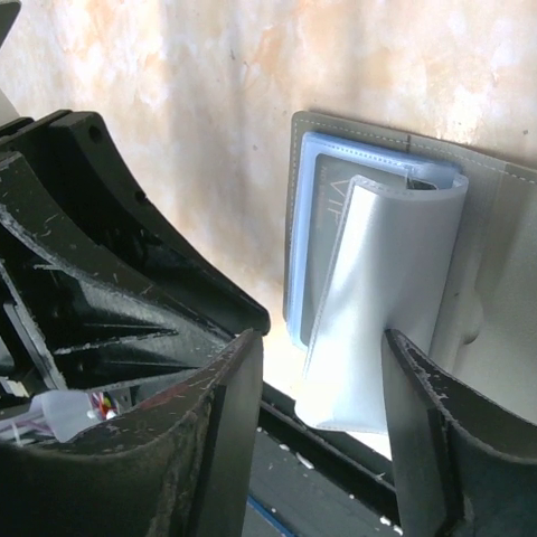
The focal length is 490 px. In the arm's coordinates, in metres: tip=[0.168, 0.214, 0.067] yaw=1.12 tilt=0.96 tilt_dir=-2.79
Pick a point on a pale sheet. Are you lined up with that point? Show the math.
Pale sheet: pixel (386, 291)
Going straight down, the gripper lands at: (344, 330)
Error right in the picture ≈ 0.009 m
Error up in the picture ≈ 0.013 m
Picture right, in the arm's axes = (cos(yaw), sin(yaw)) = (cos(1.12), sin(1.12)) = (0.436, 0.900)
Picture up, in the arm's axes = (-sin(yaw), cos(yaw)) = (-0.900, 0.436)
Move = error right × picture right + error up × picture up = 0.009 × (0.436, 0.900) + 0.013 × (-0.900, 0.436) = (-0.008, 0.014) m
New position = tip + move = (0.168, 0.214) + (-0.008, 0.014) = (0.160, 0.228) m
Length of the move = √((-0.008)² + 0.014²) = 0.016 m
Lined up (within 0.02 m)? 0.016 < 0.02, so yes
